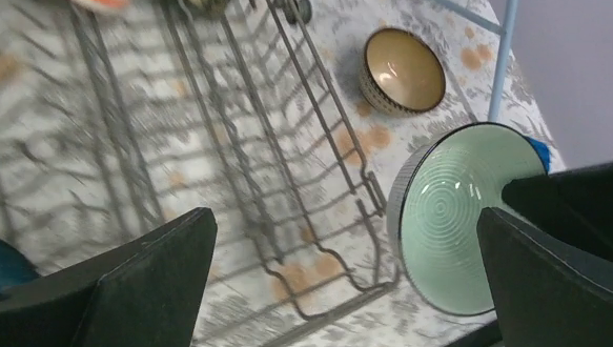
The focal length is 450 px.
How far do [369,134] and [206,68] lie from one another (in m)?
0.20

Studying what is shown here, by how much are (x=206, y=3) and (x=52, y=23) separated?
0.14m

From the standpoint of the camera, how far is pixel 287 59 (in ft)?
1.71

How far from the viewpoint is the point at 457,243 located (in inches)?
11.23

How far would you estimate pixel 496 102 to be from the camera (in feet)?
1.85

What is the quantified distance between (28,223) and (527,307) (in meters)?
0.37

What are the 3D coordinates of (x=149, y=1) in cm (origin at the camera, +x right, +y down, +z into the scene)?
(-15.8, -17.6, 47.2)

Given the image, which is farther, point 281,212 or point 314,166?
point 314,166

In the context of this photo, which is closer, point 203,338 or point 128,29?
point 203,338

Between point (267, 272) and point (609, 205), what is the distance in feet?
0.95

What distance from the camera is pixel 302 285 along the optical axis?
1.428 ft

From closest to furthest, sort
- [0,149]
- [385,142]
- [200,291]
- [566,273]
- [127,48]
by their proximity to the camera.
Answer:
[566,273]
[200,291]
[0,149]
[127,48]
[385,142]

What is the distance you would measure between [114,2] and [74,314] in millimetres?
379

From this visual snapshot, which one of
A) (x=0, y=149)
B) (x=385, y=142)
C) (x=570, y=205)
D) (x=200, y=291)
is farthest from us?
(x=385, y=142)

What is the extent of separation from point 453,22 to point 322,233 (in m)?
0.42

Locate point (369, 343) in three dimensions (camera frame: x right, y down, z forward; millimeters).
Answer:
(62, 165, 442)

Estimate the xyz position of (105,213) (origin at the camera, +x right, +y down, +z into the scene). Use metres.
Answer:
(-0.163, 0.033, 0.390)

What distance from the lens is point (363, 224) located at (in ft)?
1.59

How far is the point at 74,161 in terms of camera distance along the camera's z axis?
0.39m

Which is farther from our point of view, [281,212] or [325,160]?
[325,160]

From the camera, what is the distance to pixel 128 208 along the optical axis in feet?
1.30

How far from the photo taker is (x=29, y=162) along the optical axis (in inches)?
15.03

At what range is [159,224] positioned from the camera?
0.40m
